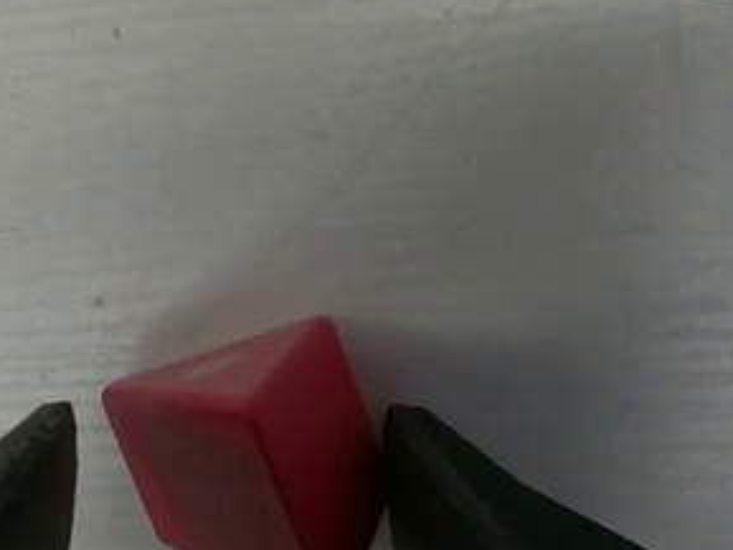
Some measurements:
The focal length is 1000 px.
Question: Which is nearer to the camera, would you say: the spot at (665, 378) or the spot at (303, 500)? Answer in a sentence.
Answer: Between the spot at (303, 500) and the spot at (665, 378), the nearer to the camera turns out to be the spot at (303, 500).

Question: What's the camera's distance to the spot at (133, 191)? I need it in centimeters. Answer in a sentence.
Answer: The estimated depth of the spot at (133, 191) from the camera is 15.1 centimeters.

Question: What's the spatial distance between the spot at (665, 378) and the spot at (384, 148)? I need it in centimeters. Answer in a sentence.
Answer: The distance of the spot at (665, 378) from the spot at (384, 148) is about 5.1 centimeters.

Question: Range to the spot at (640, 72)? I need it in centimeters. Answer in a sentence.
Answer: The spot at (640, 72) lies at roughly 13.6 centimeters from the camera.

Question: the camera and the spot at (300, 285) less than 10 centimeters apart? (Y/N)
Answer: N

Question: depth from camera for the spot at (36, 198)
I need it in centimeters. Answer in a sentence.
Answer: From the lens, the spot at (36, 198) is about 15.4 centimeters away.

